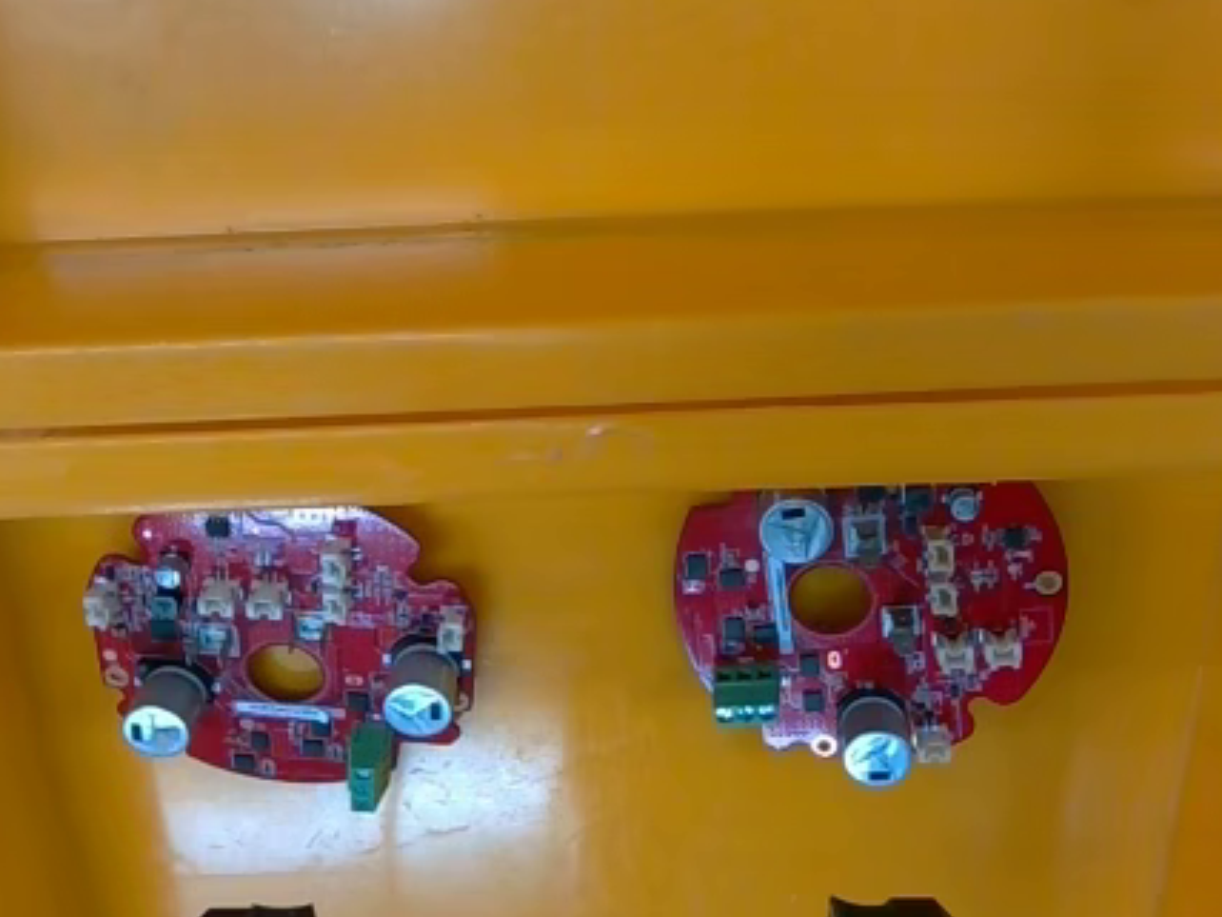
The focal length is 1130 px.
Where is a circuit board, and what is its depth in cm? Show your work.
Position in the image: (943, 604)
Edges: (681, 630), (1064, 619)
Apparent span = √((1064 - 681)² + (630 - 619)²) = 383 px
Physical span ≈ 9.0 cm
Distance = focal length · physical span / apparent span = 1130 · 9.0 / 383 = 26.6 cm
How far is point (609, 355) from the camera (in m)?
0.188
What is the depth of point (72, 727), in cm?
28.8
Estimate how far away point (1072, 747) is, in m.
0.292
